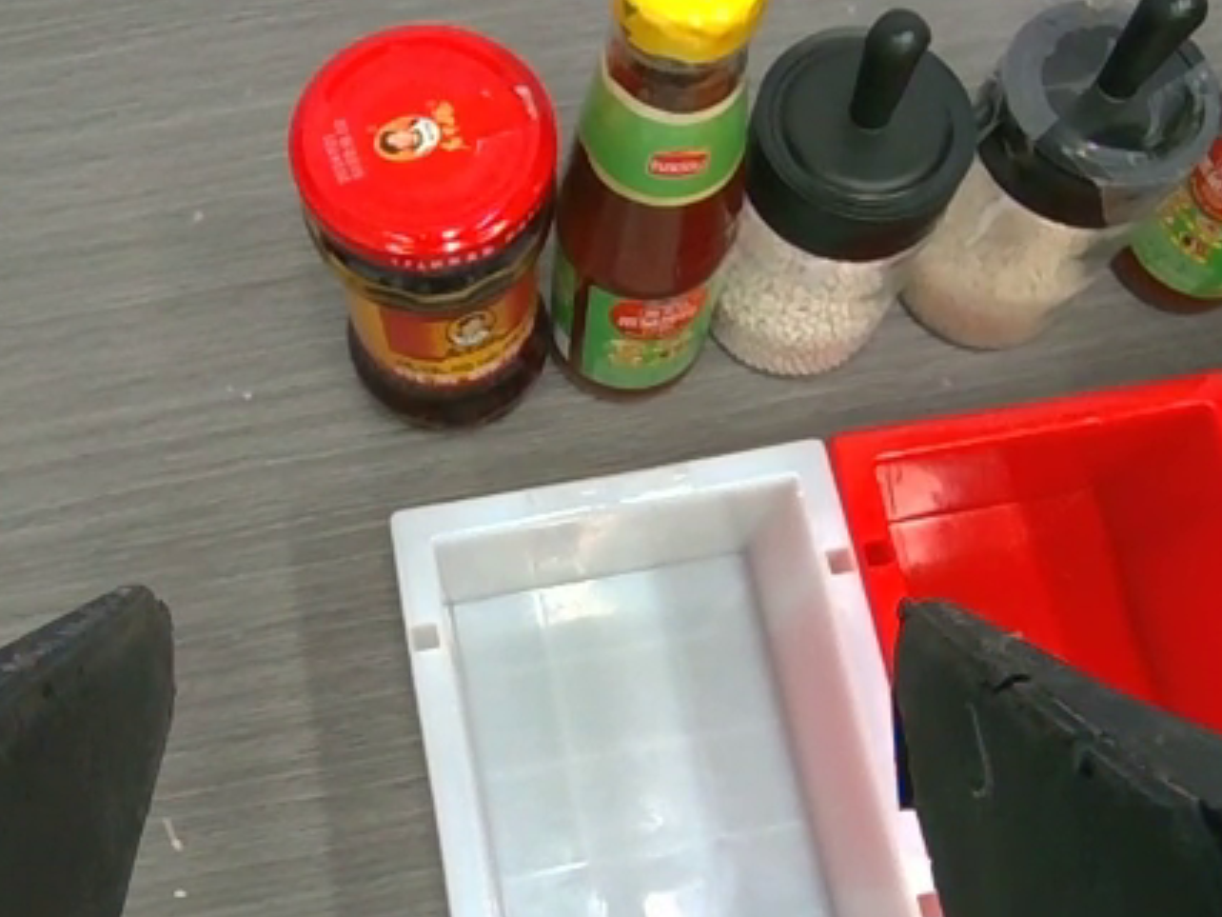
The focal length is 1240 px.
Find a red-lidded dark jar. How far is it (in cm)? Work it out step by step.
Position in the image: (421, 124)
Edges: (309, 225), (546, 225)
Apparent span = 546 - 309 = 237 px
True span ~ 5.7 cm
Depth = focal length * true span / apparent span = 1240 * 5.7 / 237 = 29.8 cm
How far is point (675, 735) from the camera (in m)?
0.386
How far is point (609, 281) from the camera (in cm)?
34.3
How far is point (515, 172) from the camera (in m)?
0.297
